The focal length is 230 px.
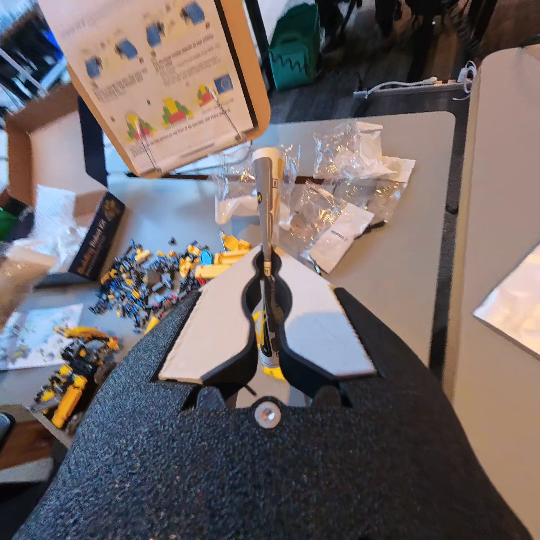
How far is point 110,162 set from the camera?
73.7 centimetres

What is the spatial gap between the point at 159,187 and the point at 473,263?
65.9 cm

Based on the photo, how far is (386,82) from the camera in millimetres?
1408

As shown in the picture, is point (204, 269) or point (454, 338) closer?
point (454, 338)

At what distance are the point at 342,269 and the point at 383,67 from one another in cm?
182.2

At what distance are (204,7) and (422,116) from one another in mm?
417

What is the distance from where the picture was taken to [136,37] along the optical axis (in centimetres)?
38.6

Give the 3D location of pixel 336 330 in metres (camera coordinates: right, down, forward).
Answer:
(0.023, 0.021, 0.078)

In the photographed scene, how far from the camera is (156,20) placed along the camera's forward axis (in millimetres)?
374

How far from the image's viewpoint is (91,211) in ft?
2.112

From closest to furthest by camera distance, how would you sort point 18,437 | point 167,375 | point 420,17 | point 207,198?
1. point 167,375
2. point 207,198
3. point 18,437
4. point 420,17

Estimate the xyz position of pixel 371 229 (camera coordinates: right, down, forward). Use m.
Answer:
(0.164, -0.066, 0.366)

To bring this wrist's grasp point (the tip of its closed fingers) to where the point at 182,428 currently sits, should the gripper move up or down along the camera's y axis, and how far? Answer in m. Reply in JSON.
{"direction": "down", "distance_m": 0.048}

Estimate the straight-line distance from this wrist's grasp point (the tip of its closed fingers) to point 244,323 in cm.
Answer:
8.0

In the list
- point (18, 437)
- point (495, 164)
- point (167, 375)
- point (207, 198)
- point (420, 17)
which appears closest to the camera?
point (167, 375)

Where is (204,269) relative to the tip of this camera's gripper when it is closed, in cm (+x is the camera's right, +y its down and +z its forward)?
(-12.2, 1.4, 27.1)

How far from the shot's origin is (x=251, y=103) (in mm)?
435

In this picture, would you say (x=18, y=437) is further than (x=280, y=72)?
No

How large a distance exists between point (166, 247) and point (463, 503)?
0.544 metres

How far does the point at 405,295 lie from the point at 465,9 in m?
2.279

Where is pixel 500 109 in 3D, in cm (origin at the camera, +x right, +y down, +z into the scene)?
(29.5, -20.6, 29.0)

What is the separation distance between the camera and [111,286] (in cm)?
50.5

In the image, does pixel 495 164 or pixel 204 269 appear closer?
pixel 495 164

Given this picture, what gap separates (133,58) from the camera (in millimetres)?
403

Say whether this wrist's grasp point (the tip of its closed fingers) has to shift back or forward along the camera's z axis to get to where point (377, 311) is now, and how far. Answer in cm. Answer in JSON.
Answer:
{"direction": "forward", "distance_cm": 16.6}

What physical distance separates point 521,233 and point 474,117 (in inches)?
7.33

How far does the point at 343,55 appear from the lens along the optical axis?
164.8 centimetres
